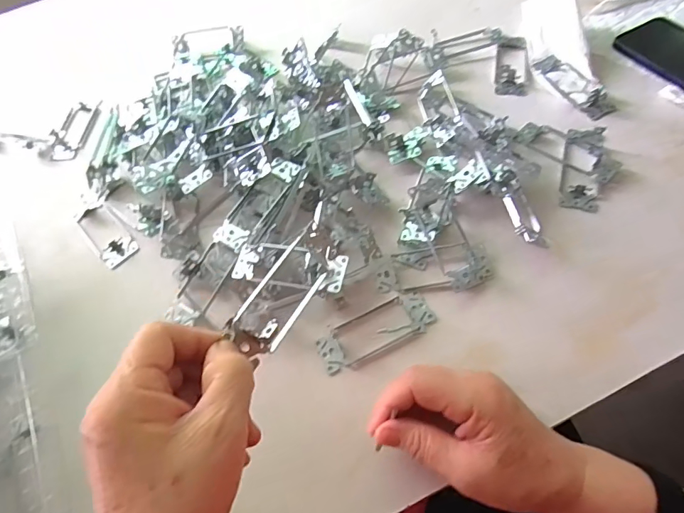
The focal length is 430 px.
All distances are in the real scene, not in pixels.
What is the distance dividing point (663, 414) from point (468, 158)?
960mm

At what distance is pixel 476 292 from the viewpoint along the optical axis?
1.297ft

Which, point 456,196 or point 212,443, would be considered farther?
point 456,196

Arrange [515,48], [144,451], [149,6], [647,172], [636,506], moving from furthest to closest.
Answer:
[149,6] → [515,48] → [647,172] → [636,506] → [144,451]

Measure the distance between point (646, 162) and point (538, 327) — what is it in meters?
0.219

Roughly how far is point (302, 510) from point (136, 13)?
0.741 m

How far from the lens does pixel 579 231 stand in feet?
1.351

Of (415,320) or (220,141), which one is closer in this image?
(415,320)

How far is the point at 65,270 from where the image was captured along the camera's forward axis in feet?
1.407

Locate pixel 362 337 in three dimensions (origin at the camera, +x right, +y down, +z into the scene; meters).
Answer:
(0.019, 0.072, 0.386)

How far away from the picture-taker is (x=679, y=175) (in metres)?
0.434

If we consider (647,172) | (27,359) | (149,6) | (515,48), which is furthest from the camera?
(149,6)

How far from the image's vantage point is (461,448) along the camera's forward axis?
0.919 feet

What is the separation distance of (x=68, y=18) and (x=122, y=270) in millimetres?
489

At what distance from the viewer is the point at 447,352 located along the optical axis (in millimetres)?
369

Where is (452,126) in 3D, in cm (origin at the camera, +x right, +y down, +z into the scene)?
(11.8, -13.8, 46.0)

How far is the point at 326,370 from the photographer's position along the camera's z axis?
1.222ft

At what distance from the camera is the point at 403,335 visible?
0.383m

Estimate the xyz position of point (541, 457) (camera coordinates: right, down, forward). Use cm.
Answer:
(12.5, 12.6, 27.1)

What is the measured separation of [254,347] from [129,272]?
0.241 metres

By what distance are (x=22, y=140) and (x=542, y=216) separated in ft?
2.030

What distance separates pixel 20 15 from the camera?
0.675 metres

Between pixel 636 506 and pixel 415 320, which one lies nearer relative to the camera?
pixel 636 506
